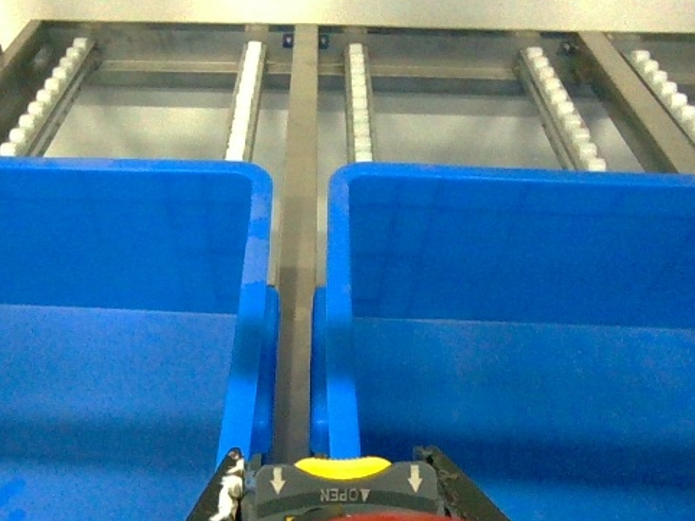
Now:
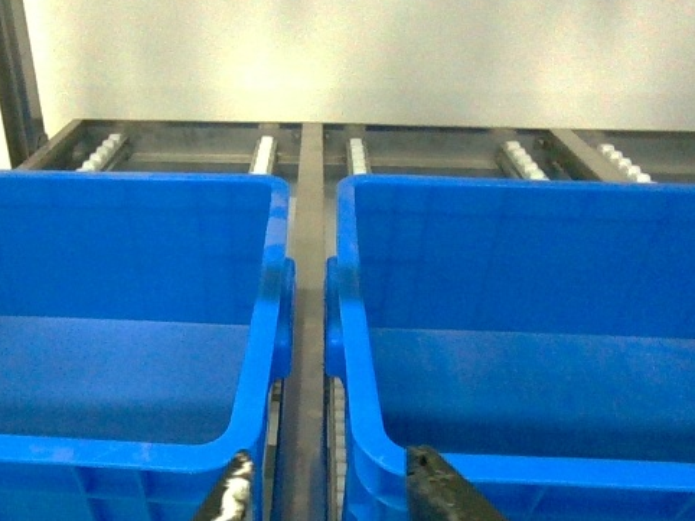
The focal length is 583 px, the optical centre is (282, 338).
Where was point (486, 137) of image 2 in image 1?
[504, 41]
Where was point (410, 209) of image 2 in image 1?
[413, 204]
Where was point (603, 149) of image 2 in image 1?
[637, 57]
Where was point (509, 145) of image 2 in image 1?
[530, 52]
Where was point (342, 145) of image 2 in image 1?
[340, 51]
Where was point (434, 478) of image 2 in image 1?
on the gripper
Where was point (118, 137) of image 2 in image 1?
[85, 43]
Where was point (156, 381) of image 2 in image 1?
[133, 389]
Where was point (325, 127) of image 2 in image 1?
[321, 30]
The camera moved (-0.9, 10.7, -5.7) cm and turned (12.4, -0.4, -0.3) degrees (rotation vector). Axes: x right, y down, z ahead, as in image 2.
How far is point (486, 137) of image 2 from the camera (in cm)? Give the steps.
Same point in image 1: (504, 41)
Lens distortion: small
Corrected for the turn = (504, 41) rotated by (-12.4, 0.4, 0.3) degrees = (492, 187)
Disparity in y = 187 - 137 = 50 px
Pixels from centre = 187 - 338 = -151 px
Depth = (focal length * move down - pixels from centre * move ahead) / disparity = (583 * 10.7 - (-151) * (-5.7)) / 50 = (6238.1 - 860.7) / 50 = 5377.4 / 50 = 107.5 cm
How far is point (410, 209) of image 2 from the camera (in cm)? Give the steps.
Same point in image 1: (413, 204)
Lens distortion: small
Corrected for the turn = (413, 204) rotated by (-12.4, 0.4, 0.3) degrees = (414, 333)
Disparity in y = 333 - 209 = 124 px
Pixels from centre = 333 - 338 = -5 px
Depth = (focal length * move down - pixels from centre * move ahead) / disparity = (583 * 10.7 - (-5) * (-5.7)) / 124 = (6238.1 - 28.5) / 124 = 6209.6 / 124 = 50.1 cm
